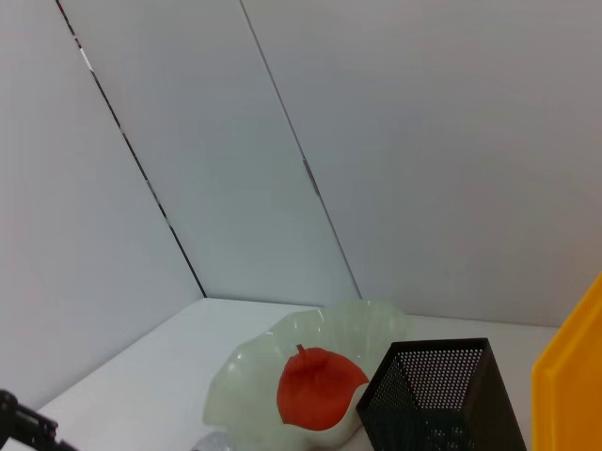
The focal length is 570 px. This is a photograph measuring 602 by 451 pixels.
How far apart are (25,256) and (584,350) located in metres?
0.775

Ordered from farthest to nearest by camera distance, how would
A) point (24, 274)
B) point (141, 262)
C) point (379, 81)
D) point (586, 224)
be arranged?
point (141, 262) > point (24, 274) > point (379, 81) > point (586, 224)

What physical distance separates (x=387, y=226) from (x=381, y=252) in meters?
0.039

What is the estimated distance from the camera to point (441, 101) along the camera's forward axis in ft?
1.663

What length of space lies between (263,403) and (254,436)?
0.067 meters

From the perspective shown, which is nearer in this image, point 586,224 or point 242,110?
point 586,224

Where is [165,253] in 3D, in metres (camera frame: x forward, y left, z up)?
(0.994, 0.248, -0.046)

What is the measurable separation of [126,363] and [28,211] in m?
0.270

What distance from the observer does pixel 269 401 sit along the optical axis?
592mm

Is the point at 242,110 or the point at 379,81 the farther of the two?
the point at 242,110

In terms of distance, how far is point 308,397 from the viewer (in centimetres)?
50.2

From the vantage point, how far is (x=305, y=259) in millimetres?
765

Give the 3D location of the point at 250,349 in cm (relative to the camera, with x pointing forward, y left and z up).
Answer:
(63.1, 6.3, -13.6)

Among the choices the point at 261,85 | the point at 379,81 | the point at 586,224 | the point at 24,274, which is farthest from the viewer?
the point at 24,274

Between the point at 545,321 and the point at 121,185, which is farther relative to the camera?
the point at 121,185

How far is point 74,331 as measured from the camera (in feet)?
2.939

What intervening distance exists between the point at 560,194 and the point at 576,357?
0.613 feet

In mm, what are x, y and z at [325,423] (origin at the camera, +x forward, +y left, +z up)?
(479, -16, -165)

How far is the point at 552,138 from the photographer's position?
456mm

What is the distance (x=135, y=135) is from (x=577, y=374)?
2.531 ft

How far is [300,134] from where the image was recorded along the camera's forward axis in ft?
2.146

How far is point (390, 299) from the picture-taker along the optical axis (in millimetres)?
684

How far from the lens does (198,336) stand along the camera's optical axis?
34.19 inches
